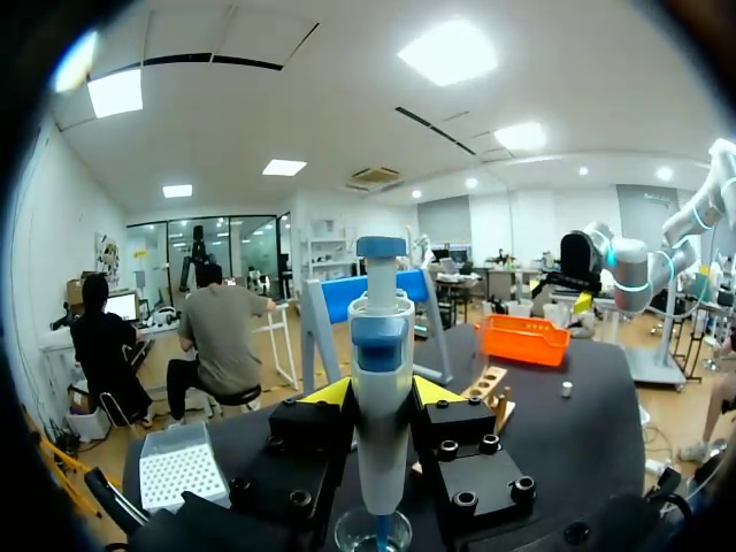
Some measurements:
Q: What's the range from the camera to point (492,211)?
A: approximately 505 cm
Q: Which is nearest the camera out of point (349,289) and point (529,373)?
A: point (349,289)
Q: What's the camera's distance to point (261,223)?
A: approximately 535 cm
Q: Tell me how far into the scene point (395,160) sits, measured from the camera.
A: approximately 352 cm
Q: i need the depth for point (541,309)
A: approximately 333 cm
